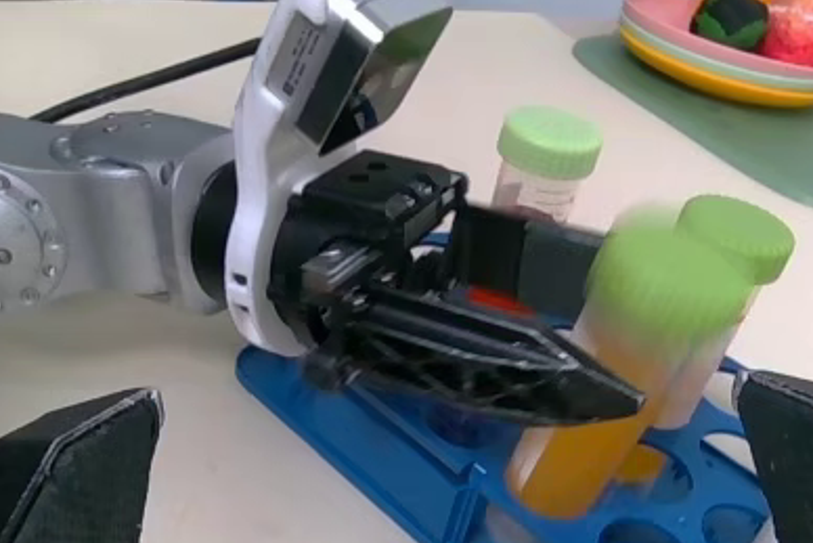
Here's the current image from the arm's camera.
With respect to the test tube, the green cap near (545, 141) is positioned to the left in the frame.
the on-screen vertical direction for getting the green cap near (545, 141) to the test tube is down
